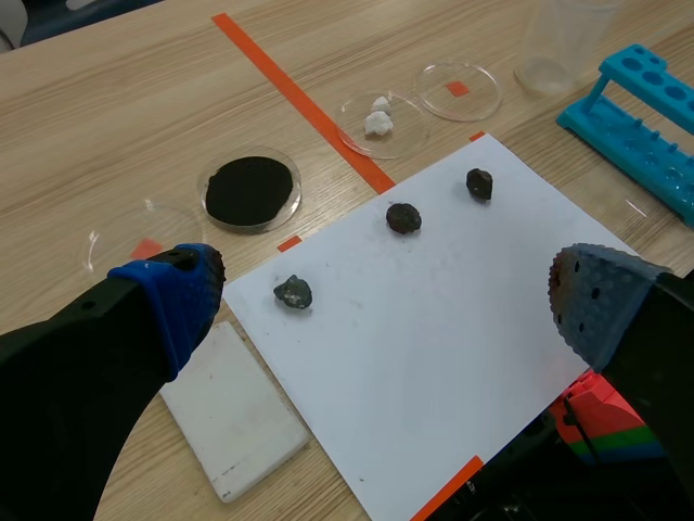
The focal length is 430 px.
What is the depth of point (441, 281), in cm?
33.7
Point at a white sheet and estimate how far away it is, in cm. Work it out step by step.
Pixel: (434, 358)
Endpoints: (377, 198), (528, 423)
Size in pixels = √((528 - 377)² + (423 - 198)²) = 271 px
Real size ≈ 21.1 cm
Depth = focal length · real size / size in pixels = 430 · 21.1 / 271 = 33.5 cm
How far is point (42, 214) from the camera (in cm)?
35.6
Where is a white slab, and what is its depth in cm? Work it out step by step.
Pixel: (239, 411)
Endpoints: (186, 439), (272, 379)
Size in pixels = √((272 - 186)² + (439 - 379)²) = 105 px
Real size ≈ 6.3 cm
Depth = focal length · real size / size in pixels = 430 · 6.3 / 105 = 25.8 cm
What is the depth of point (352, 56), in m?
0.474
